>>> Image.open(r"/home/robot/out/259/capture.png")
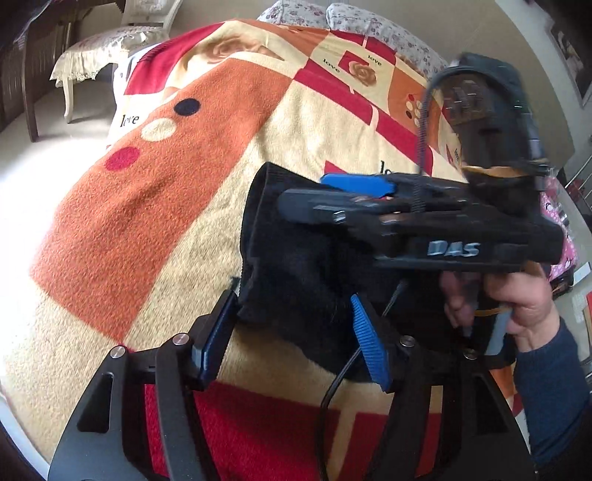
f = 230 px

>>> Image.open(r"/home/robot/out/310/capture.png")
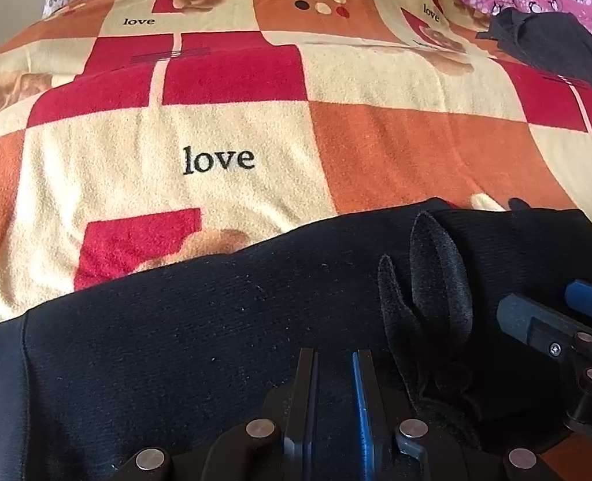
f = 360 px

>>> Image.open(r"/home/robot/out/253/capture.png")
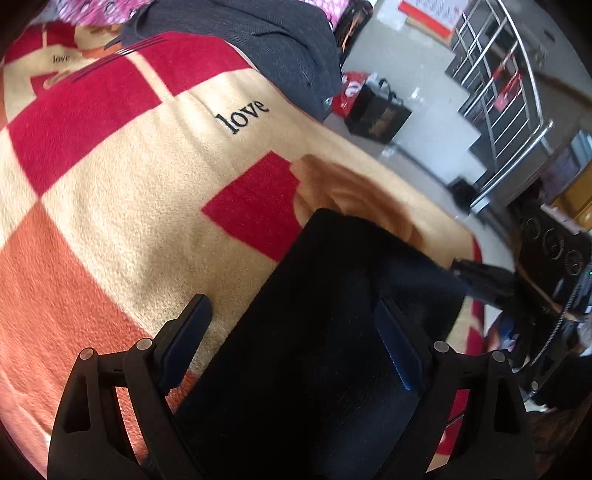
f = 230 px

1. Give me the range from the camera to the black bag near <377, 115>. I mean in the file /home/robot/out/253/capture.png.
~1.201 m.
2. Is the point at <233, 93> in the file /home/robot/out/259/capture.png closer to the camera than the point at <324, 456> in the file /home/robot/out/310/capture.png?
No.
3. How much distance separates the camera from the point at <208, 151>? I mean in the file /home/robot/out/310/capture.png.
~0.259 m.
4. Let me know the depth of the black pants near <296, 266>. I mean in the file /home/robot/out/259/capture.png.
~0.121 m.
